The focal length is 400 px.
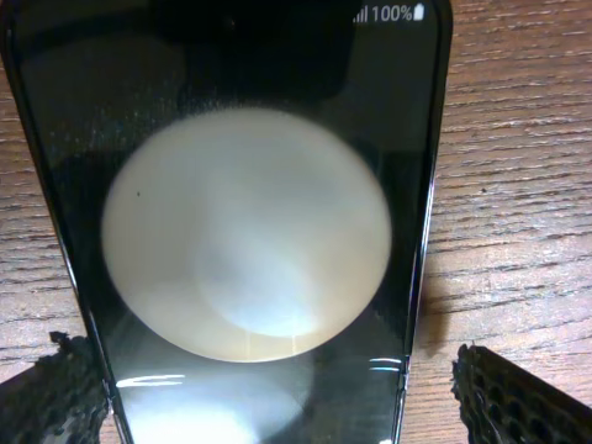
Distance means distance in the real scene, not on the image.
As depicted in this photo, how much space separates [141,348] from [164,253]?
0.083 feet

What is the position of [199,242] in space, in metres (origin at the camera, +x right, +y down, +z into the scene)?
(-0.019, 0.004, 0.077)

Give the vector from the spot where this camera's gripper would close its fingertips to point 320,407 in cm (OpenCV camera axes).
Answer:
(0.8, 1.2, 0.4)

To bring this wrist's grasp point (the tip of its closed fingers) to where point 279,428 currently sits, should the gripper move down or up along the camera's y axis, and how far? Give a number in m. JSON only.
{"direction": "down", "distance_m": 0.018}

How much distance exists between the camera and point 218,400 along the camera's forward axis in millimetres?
95

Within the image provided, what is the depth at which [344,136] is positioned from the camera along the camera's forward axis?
0.238ft

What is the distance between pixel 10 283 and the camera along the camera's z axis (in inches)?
3.31

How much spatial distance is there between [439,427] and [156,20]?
0.121 metres

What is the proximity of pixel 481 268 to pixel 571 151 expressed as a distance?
0.099ft

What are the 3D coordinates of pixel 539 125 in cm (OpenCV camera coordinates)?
(4.8, -1.9, 7.8)

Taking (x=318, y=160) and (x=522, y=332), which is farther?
(x=522, y=332)

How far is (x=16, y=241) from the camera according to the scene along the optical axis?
80mm

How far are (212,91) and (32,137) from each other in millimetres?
34

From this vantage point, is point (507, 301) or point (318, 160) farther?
point (507, 301)

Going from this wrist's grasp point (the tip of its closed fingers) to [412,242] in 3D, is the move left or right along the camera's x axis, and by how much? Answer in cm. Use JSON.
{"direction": "right", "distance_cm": 2.6}

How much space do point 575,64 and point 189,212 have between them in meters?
0.077

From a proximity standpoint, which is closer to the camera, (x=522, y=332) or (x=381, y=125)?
(x=381, y=125)

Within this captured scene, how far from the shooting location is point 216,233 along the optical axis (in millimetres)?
77

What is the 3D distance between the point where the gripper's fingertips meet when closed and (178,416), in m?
0.030

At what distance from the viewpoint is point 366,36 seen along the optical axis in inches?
2.60

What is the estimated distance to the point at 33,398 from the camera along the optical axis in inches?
2.66

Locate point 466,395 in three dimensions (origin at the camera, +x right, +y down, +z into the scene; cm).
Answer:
(4.2, 4.2, 9.8)

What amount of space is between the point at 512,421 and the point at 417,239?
40 millimetres

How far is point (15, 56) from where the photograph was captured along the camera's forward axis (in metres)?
0.065

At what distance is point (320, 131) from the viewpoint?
72 millimetres
